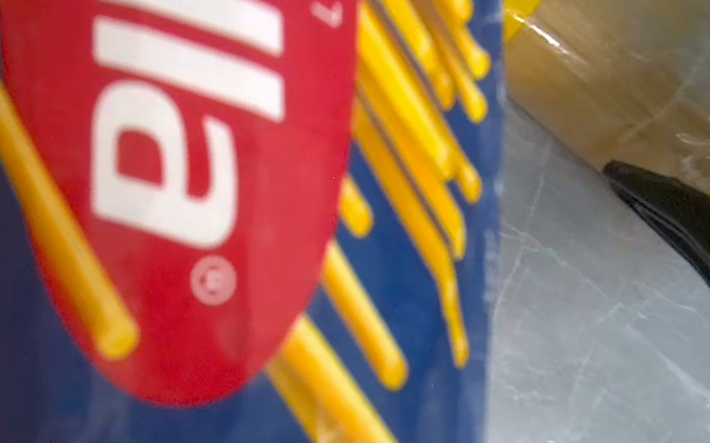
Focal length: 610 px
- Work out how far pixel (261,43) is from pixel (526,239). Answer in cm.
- 23.3 centimeters
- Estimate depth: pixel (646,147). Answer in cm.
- 26.5 centimeters
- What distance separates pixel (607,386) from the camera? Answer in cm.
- 27.6 centimeters
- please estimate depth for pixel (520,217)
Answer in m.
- 0.273 meters
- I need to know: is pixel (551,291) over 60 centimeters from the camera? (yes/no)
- No
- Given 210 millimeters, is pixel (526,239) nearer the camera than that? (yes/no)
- No
